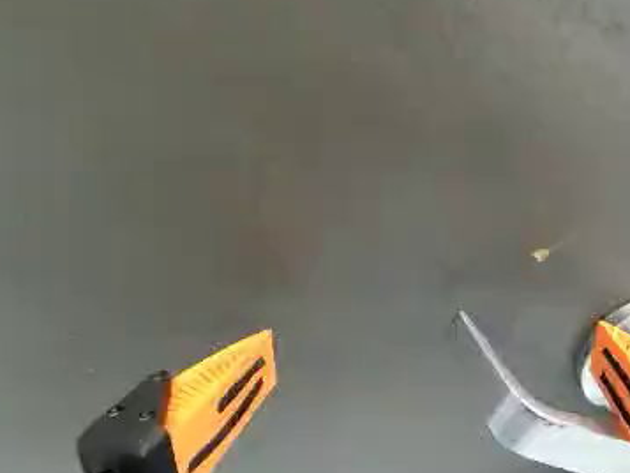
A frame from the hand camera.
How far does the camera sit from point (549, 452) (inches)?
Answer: 5.3
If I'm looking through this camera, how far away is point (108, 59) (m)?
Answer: 0.165
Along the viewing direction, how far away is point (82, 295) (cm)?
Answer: 22.2
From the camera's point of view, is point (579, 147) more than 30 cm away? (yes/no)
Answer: No.
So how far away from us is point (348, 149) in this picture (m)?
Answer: 0.164
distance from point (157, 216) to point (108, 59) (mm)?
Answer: 60
